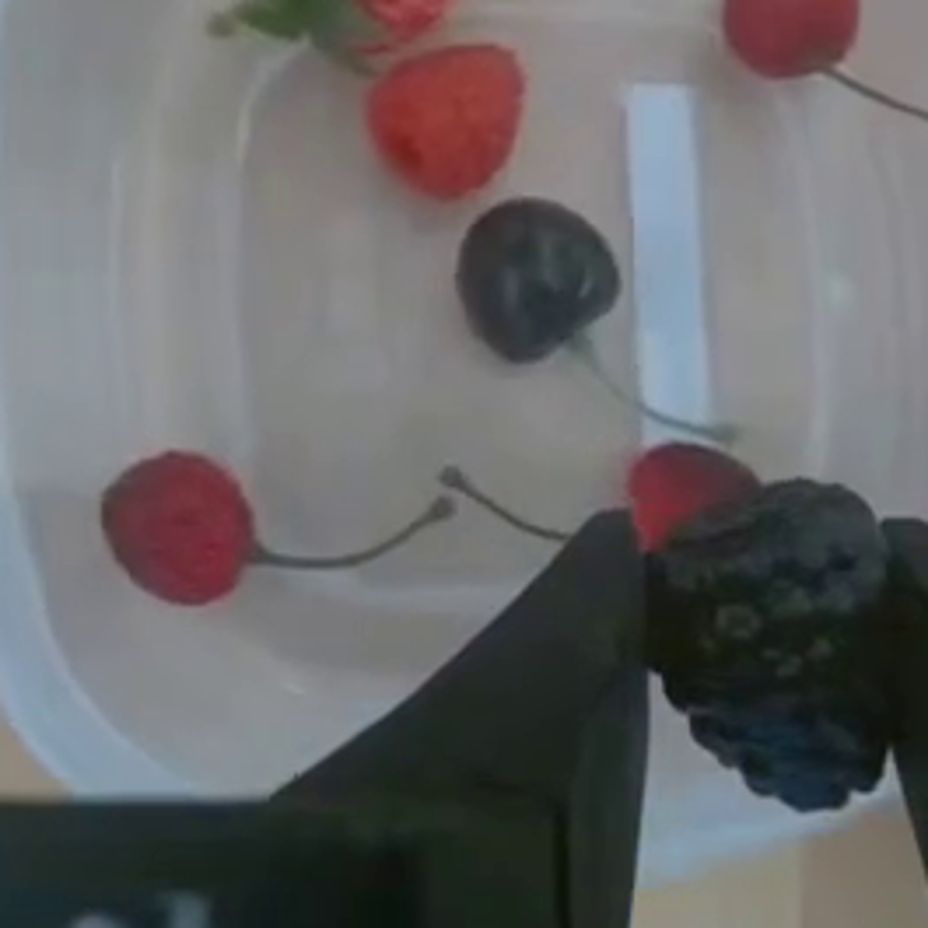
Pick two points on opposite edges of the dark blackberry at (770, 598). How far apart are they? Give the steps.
Physical size ≈ 2.6 cm
Endpoints: (770, 485), (770, 796)
Apparent size = 796 - 485 = 311 px
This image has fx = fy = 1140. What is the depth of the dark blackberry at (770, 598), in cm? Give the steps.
Distance = focal length × physical size / apparent size = 1140 × 2.6 / 311 = 9.5 cm
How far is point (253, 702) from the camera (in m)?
0.19
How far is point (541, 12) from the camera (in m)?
0.20
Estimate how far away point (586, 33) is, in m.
0.20
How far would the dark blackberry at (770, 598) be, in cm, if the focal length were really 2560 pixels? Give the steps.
Distance = focal length × physical size / apparent size = 2560 × 2.6 / 311 = 21.4 cm
